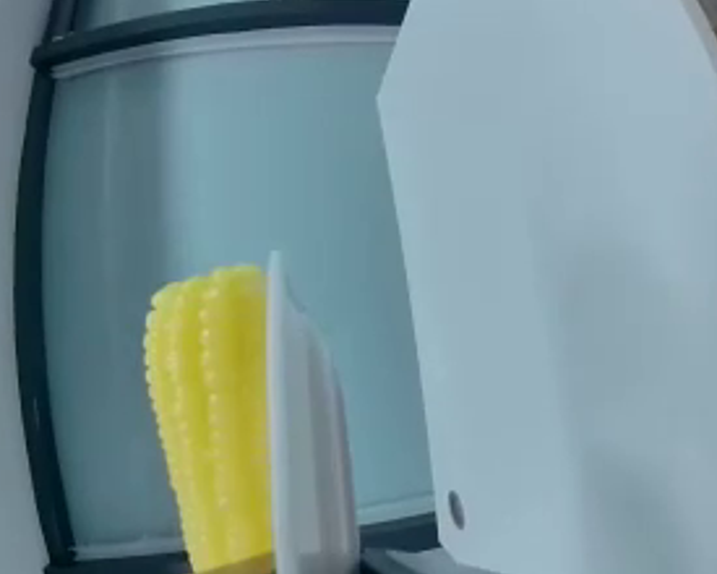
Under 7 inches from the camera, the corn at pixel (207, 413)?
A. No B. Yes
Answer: B
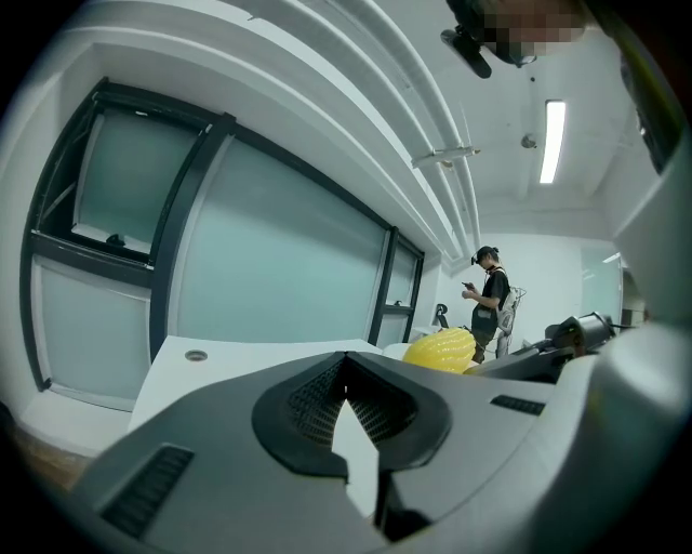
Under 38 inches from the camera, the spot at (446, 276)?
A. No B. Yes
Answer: A
